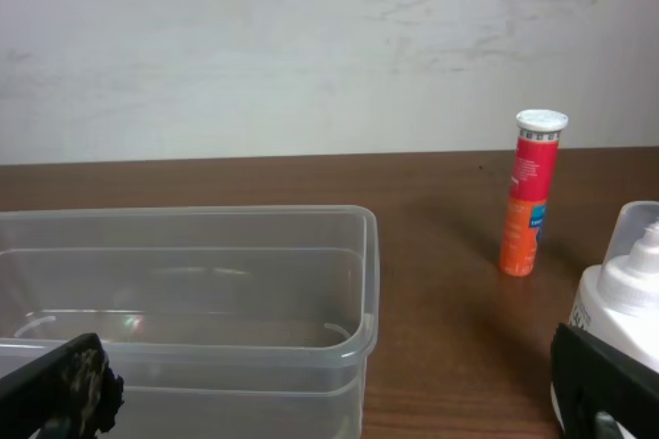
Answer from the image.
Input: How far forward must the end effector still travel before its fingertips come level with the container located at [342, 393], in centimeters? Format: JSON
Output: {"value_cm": 8.0}
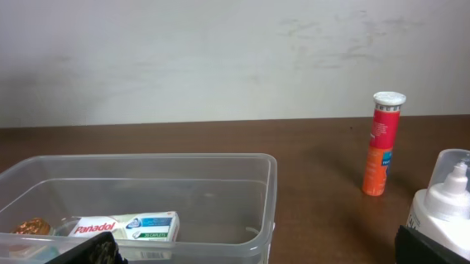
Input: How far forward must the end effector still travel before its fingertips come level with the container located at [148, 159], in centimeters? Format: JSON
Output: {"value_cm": 20.9}
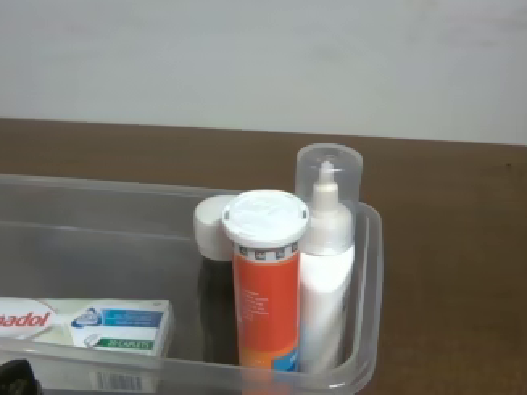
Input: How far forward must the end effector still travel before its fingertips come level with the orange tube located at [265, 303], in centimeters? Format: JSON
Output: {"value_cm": 10.4}
